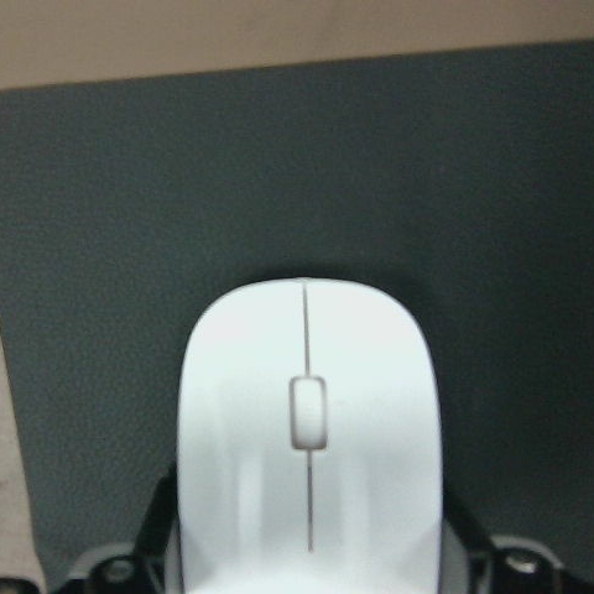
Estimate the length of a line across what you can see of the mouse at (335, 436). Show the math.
Real size ≈ 5.7 cm
Edge pixels: (178, 436), (439, 436)
Size in pixels = 439 - 178 = 261 px
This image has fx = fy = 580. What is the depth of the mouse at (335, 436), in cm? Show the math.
Depth = focal length * real size / size in pixels = 580 * 5.7 / 261 = 12.7 cm
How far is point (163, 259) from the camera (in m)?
0.14
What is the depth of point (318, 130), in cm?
13.4
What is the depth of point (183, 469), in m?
0.13
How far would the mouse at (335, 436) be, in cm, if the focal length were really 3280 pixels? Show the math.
Depth = focal length * real size / size in pixels = 3280 * 5.7 / 261 = 71.6 cm
